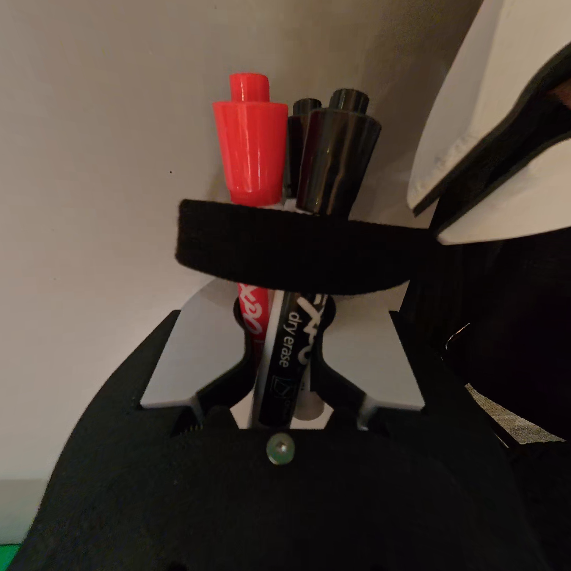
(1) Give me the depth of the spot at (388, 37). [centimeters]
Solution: Estimated at 11 cm.
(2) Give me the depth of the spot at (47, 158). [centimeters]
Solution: Estimated at 11 cm.
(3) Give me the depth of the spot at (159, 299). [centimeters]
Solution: Estimated at 15 cm.
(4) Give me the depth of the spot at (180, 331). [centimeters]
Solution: Estimated at 8 cm.
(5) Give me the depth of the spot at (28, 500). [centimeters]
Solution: Estimated at 19 cm.
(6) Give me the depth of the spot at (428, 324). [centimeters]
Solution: Estimated at 25 cm.
